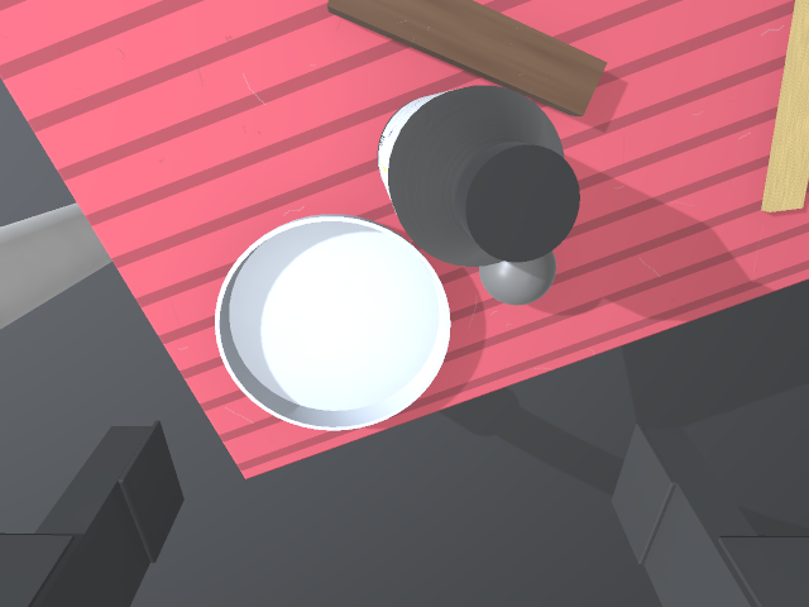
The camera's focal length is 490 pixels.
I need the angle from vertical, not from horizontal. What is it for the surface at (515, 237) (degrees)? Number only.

90

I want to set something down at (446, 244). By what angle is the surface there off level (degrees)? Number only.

61

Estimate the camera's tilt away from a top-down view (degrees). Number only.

22

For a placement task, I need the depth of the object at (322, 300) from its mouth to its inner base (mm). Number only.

16

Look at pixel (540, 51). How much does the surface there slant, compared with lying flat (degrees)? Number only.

0

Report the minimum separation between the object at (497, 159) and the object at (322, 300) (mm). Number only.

14

